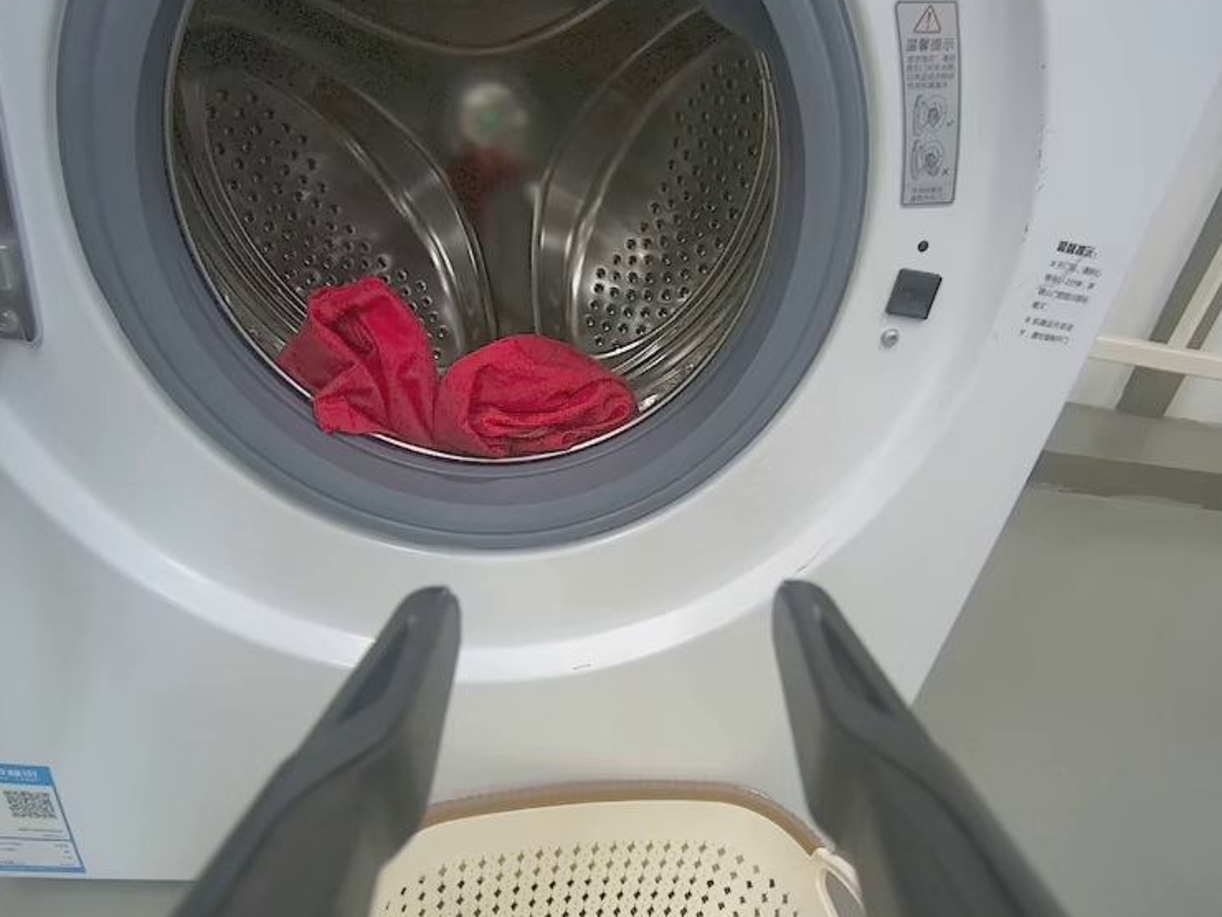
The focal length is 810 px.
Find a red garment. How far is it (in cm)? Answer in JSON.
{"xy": [359, 361], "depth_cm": 46.3}
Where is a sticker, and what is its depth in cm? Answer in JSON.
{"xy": [7, 815], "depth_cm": 48.7}
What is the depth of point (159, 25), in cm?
30.1
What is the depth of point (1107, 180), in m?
0.361
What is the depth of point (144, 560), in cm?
40.9
